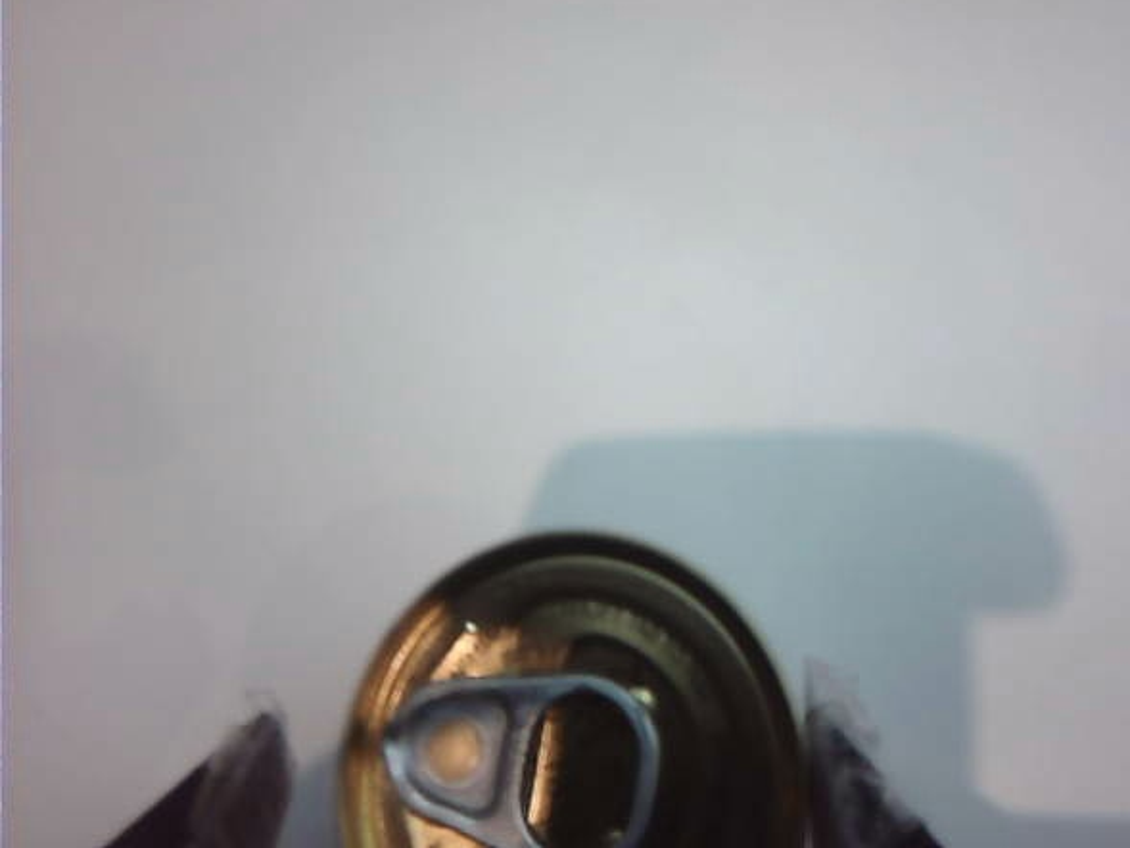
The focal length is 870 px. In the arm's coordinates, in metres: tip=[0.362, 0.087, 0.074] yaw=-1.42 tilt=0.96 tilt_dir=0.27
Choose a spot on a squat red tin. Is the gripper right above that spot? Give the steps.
Squat red tin: pixel (572, 703)
Going straight down, the gripper lands at: (558, 726)
Gap right in the picture ≈ 0.002 m
Gap up in the picture ≈ 0.003 m
Picture right, in the arm's axes = (cos(yaw), sin(yaw)) = (cos(-1.42), sin(-1.42)) = (0.150, -0.989)
Picture up, in the arm's axes = (-sin(yaw), cos(yaw)) = (0.989, 0.150)
Move = gap right × picture right + gap up × picture up = 0.002 × (0.150, -0.989) + 0.003 × (0.989, 0.150) = (0.003, -0.002) m
Target = tip + move = (0.362, 0.087) + (0.003, -0.002) = (0.365, 0.085) m
Length of the move = √(0.003² + (-0.002)²) = 0.004 m
Lined up (within 0.02 m)? 0.004 < 0.02, so yes
